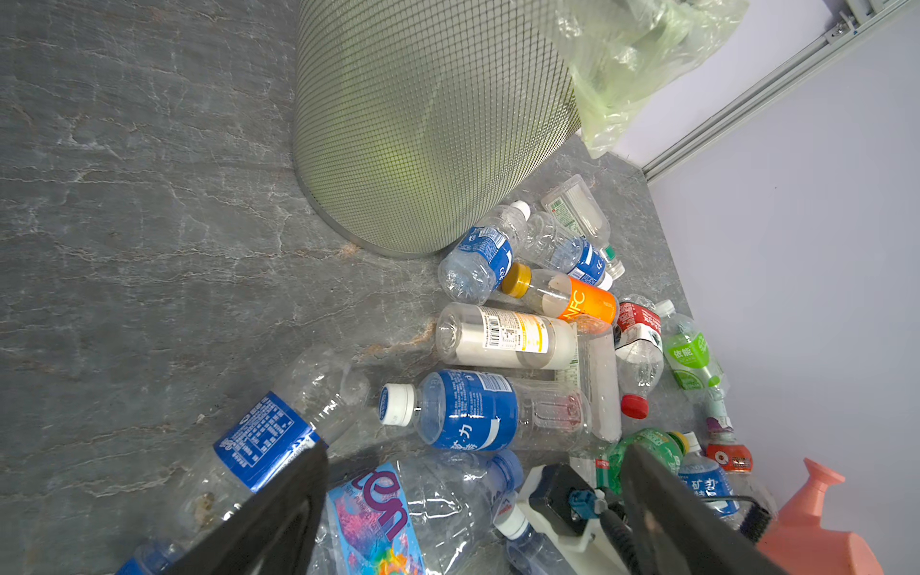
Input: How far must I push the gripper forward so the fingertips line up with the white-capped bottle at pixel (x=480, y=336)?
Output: about 196 mm
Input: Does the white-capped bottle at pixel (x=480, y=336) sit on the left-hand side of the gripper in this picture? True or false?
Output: false
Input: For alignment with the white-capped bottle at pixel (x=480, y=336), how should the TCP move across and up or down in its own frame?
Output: right by 18 mm, down by 95 mm
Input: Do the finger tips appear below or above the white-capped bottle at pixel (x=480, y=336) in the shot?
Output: below
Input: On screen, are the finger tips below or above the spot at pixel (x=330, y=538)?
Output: above
